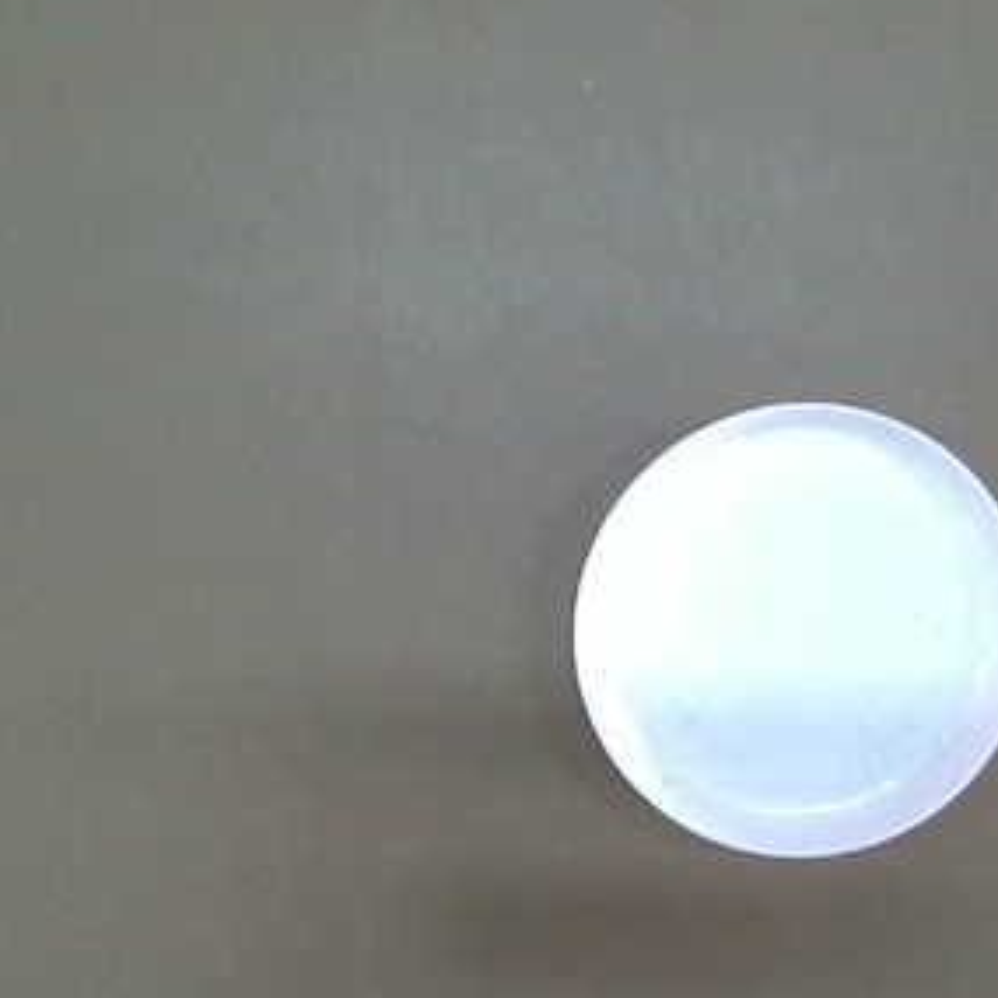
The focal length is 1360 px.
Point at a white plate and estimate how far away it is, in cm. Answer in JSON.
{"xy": [803, 607], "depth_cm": 55.7}
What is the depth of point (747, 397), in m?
0.548
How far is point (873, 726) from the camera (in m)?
0.564
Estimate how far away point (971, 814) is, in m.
0.577
